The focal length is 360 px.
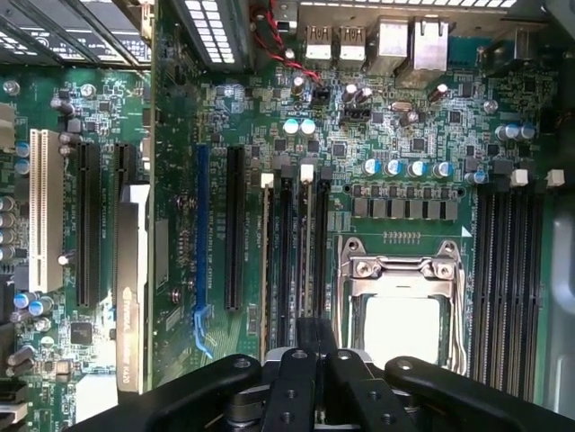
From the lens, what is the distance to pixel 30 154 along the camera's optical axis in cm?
18.2

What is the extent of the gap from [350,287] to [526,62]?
0.494 feet

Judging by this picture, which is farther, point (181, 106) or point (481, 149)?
point (481, 149)

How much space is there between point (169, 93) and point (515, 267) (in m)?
0.205

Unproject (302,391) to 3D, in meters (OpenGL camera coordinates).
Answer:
(0.004, -0.042, -0.087)

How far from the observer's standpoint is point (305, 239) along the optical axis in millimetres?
198

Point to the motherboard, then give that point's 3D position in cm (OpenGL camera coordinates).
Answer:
[404,136], at (6.7, 4.8, -20.2)

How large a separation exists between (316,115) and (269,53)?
42 millimetres

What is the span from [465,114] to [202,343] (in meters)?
0.198

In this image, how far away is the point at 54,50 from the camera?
178 mm

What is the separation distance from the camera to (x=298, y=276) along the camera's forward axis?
19.9 cm

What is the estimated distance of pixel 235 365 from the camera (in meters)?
0.100

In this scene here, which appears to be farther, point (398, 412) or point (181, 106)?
point (181, 106)

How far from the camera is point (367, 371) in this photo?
101 mm

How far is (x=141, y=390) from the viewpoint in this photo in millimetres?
132

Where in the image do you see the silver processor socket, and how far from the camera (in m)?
[401, 297], 0.199 m

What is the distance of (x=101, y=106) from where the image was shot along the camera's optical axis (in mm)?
196

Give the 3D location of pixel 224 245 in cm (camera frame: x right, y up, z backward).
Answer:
(-3.5, -1.4, -20.1)
